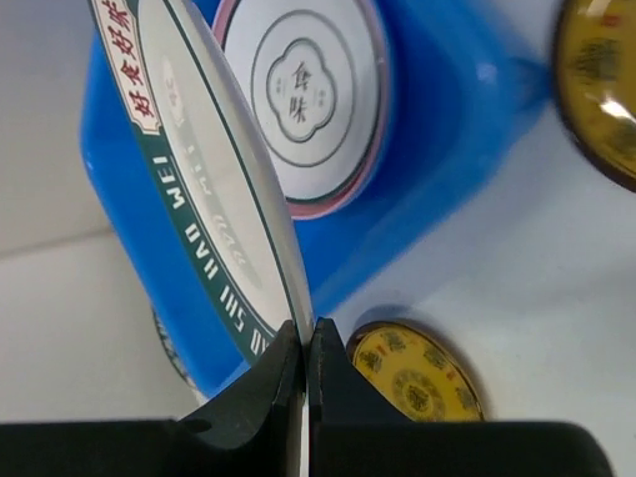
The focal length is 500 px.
### Pick the nearer of the surface at x=84, y=378 and the surface at x=11, y=50.
The surface at x=11, y=50.

### distance from the surface at x=11, y=50 to the surface at x=84, y=378?
551 mm.

### Of the two, the surface at x=341, y=381 and the surface at x=109, y=290, which one is farther back?
The surface at x=109, y=290.

### For this image, determine the depth of the surface at x=612, y=38.
244 mm.

### Tell me the distance from the viewpoint to the surface at x=557, y=19.
255 mm.

### From where this photo was taken, how far away is the surface at x=570, y=79?
258 mm.

### Give me the direct distance from the surface at x=341, y=381 to the surface at x=109, y=290.
881 mm.

